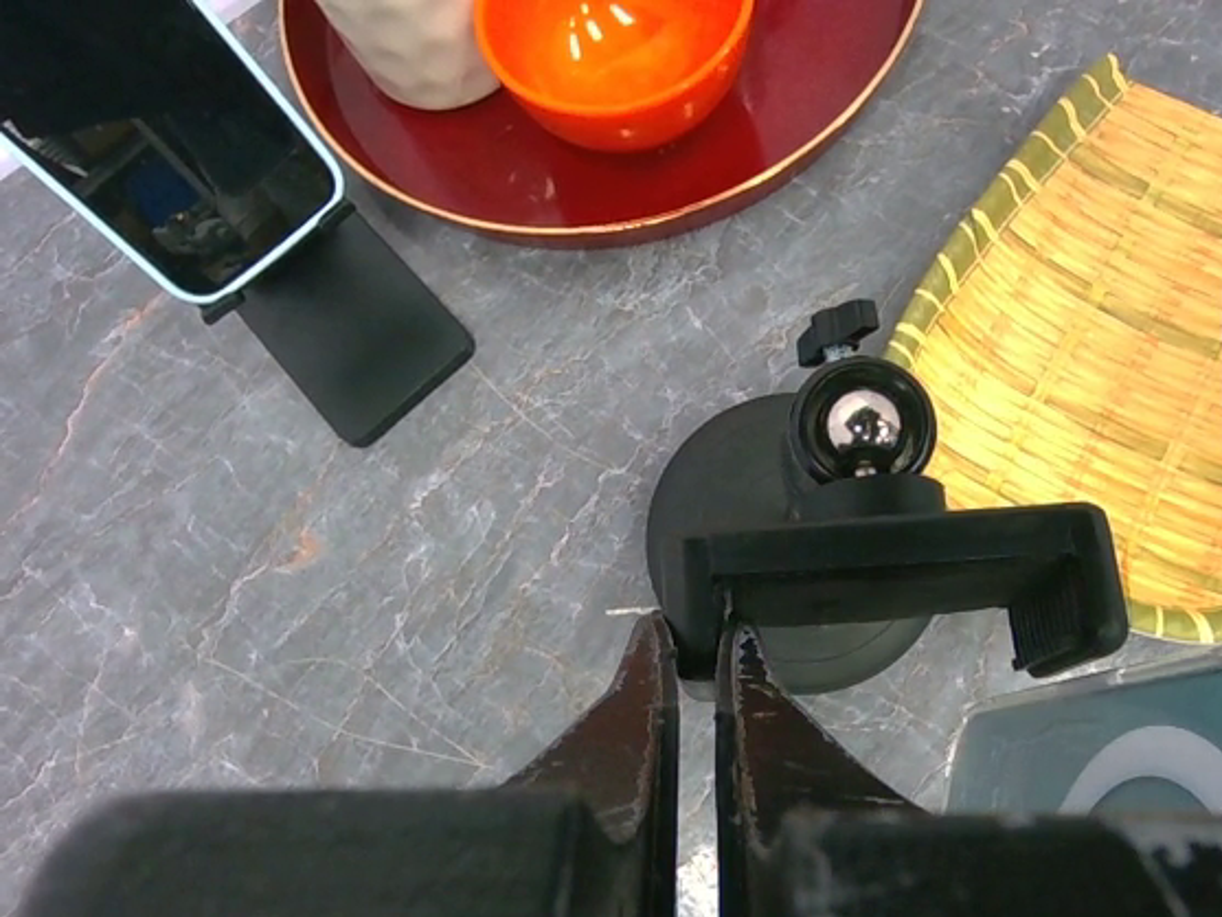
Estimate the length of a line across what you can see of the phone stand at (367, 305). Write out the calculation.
Real size ≈ 6.9 cm
Edge pixels: (291, 376), (409, 268)
Size in pixels = √((409 - 291)² + (376 - 268)²) = 160 px
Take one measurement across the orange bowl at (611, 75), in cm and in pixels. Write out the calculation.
Real size ≈ 9.2 cm
Edge pixels: (496, 75), (736, 75)
Size in pixels = 736 - 496 = 240 px
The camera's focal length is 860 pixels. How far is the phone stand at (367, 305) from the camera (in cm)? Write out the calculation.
Depth = focal length · real size / size in pixels = 860 · 6.9 / 160 = 37.1 cm
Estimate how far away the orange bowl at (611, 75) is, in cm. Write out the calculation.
Depth = focal length · real size / size in pixels = 860 · 9.2 / 240 = 33.0 cm
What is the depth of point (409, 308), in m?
0.371
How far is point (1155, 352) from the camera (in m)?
0.328
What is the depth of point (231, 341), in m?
0.385
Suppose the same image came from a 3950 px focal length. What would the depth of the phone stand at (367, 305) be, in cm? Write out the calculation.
Depth = focal length · real size / size in pixels = 3950 · 6.9 / 160 = 170.3 cm
